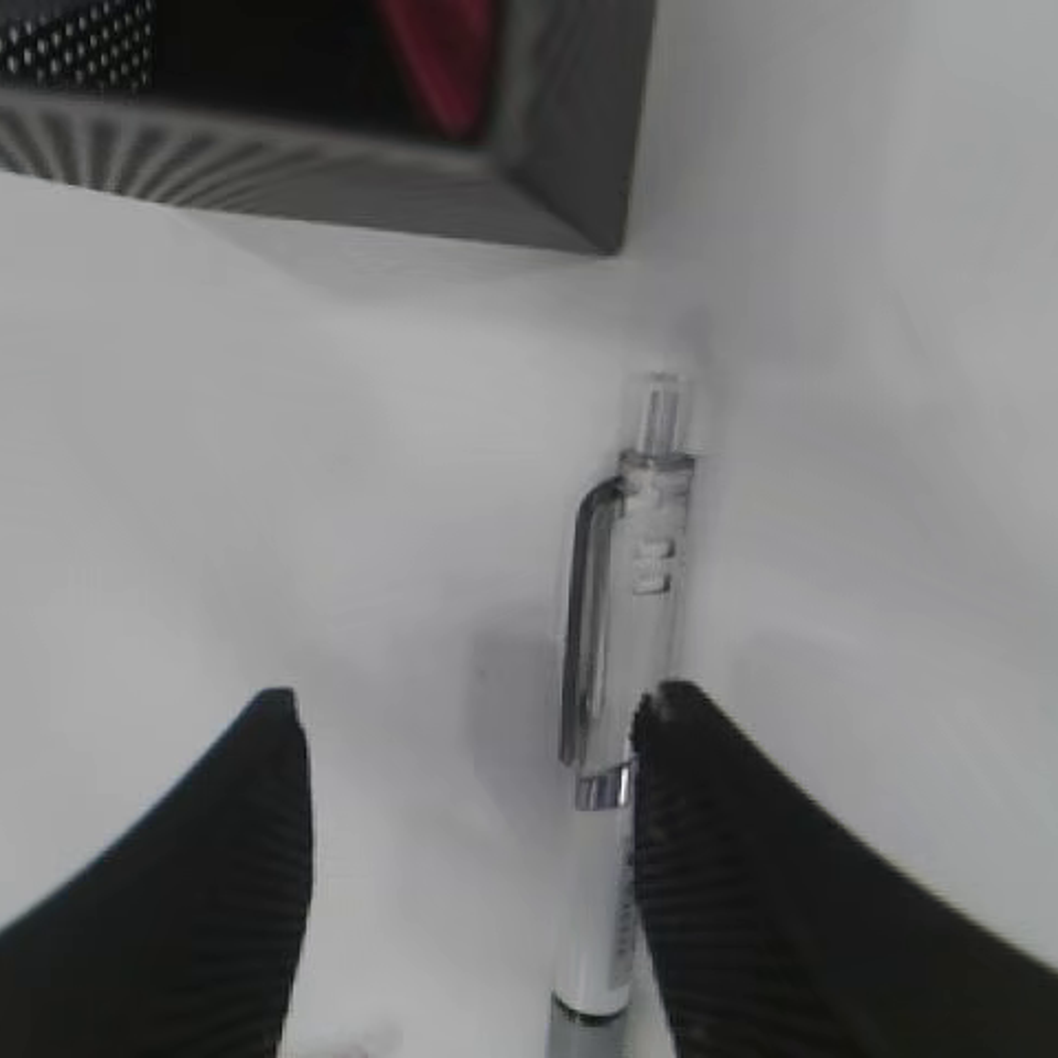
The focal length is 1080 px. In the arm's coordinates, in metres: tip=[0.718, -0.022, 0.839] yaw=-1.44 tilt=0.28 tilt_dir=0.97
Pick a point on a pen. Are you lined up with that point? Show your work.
Pen: at (629, 549)
Where the gripper would land: (521, 588)
Error right in the image ≈ 0.015 m
Error up in the image ≈ 0.008 m
Image right, in the arm's axes = (cos(yaw), sin(yaw)) = (cos(-1.44), sin(-1.44)) = (0.130, -0.991)
Image up, in the arm's axes = (-sin(yaw), cos(yaw)) = (0.991, 0.130)
Move = error right × image right + error up × image up = 0.015 × (0.130, -0.991) + 0.008 × (0.991, 0.130) = (0.010, -0.014) m
Goal = tip + move = (0.718, -0.022) + (0.010, -0.014) = (0.728, -0.036) m
Distance to move = √(0.010² + (-0.014)²) = 0.017 m
Lined up (within 0.02 m)? 0.017 < 0.02, so yes
